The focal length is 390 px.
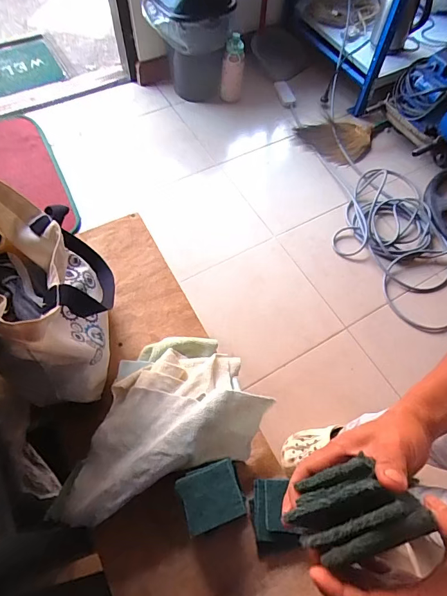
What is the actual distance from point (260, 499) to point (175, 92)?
5.185 feet

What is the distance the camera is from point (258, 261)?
1.291m

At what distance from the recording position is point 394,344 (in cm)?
119.6

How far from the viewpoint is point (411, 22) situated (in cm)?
167.2

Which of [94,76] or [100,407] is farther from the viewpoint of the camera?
[94,76]

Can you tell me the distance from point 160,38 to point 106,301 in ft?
4.098

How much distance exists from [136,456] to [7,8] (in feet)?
7.851

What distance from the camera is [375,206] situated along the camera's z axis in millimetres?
1442

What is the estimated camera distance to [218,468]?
1.980 ft

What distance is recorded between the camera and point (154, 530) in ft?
2.063

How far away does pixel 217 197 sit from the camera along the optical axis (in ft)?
5.135

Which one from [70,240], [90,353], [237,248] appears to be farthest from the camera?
[237,248]

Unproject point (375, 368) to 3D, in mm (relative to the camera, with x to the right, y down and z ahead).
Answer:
(455, 210, 1164)

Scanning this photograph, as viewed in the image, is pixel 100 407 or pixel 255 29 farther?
pixel 255 29

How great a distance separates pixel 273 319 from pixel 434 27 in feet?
5.892

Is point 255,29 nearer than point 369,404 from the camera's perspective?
No

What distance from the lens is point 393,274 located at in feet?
4.335

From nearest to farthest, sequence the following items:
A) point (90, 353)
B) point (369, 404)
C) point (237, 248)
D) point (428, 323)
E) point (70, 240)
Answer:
point (90, 353), point (70, 240), point (369, 404), point (428, 323), point (237, 248)

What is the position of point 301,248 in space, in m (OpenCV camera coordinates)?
(0.274, -0.173, 1.357)

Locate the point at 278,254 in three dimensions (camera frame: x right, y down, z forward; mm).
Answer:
(185, -146, 1302)

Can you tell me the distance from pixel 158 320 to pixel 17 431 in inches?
11.62

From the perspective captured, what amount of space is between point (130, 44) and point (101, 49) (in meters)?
0.345

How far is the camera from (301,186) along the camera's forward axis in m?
1.576
